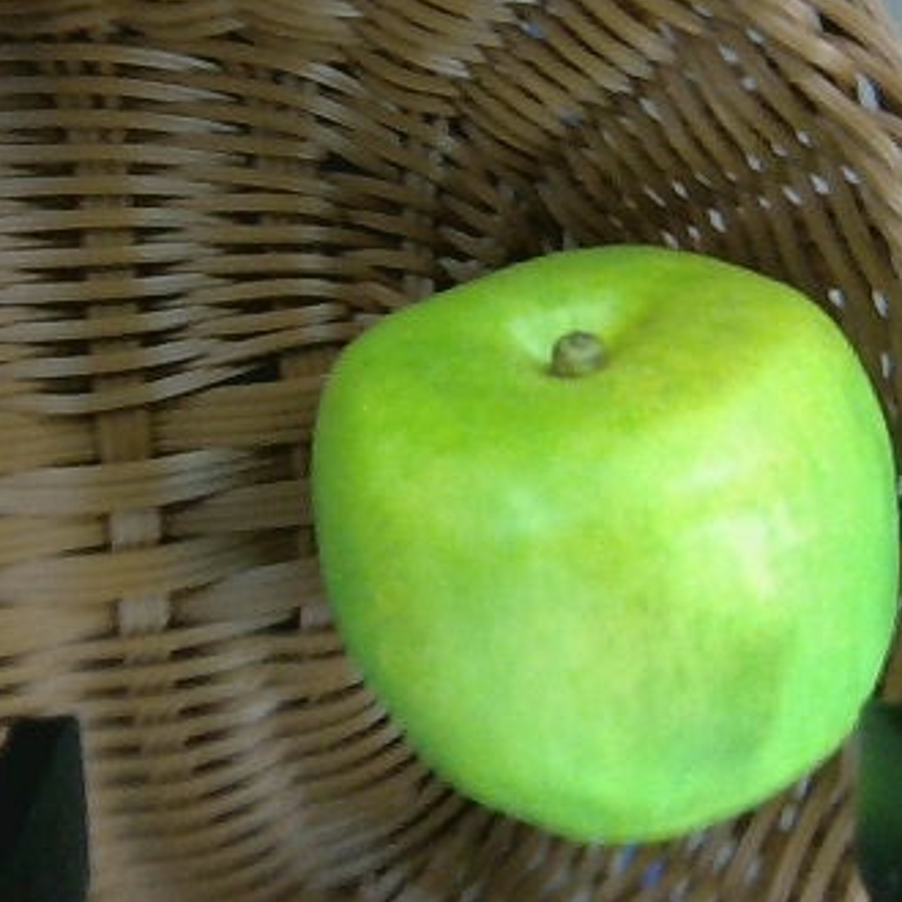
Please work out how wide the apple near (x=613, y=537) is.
76 mm
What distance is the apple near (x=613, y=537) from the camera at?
151 mm
